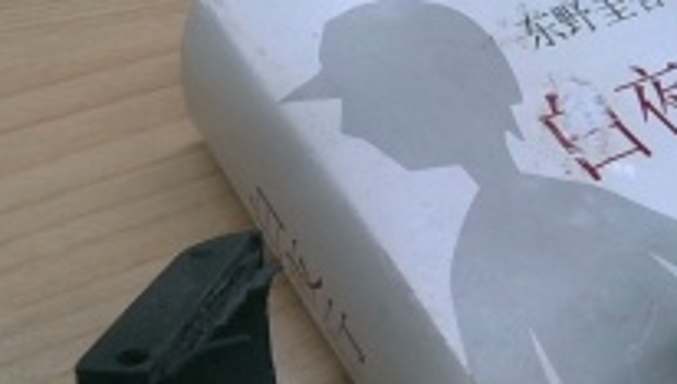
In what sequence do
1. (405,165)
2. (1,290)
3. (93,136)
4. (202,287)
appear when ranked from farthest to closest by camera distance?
(93,136)
(1,290)
(405,165)
(202,287)

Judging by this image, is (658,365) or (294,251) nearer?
(658,365)

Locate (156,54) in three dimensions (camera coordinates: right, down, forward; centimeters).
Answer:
(-4.3, -3.3, 18.0)

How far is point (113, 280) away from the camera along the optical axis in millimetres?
141

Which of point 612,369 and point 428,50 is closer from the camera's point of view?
point 612,369

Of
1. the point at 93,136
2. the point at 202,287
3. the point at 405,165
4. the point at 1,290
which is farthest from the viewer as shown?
the point at 93,136

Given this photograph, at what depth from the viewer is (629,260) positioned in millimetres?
104

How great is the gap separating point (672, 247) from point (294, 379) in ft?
0.234

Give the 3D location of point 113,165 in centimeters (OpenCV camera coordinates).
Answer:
(-4.7, -0.5, 15.8)

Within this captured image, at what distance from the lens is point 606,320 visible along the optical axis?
0.096 meters

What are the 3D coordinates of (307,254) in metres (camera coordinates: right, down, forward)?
(-0.005, 0.011, 0.121)

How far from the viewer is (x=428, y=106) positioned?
0.408 feet

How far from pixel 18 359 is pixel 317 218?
2.33 inches

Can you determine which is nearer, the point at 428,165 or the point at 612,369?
the point at 612,369

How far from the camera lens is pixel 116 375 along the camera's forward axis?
67 mm

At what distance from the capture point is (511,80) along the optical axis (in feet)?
0.428

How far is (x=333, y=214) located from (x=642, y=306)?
0.048 metres

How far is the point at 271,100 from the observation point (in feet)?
0.406

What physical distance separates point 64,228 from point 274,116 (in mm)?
53

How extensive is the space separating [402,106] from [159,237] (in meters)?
0.058

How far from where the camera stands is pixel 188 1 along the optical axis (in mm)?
193

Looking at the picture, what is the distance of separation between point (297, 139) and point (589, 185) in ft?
0.163

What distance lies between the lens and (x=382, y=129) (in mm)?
120
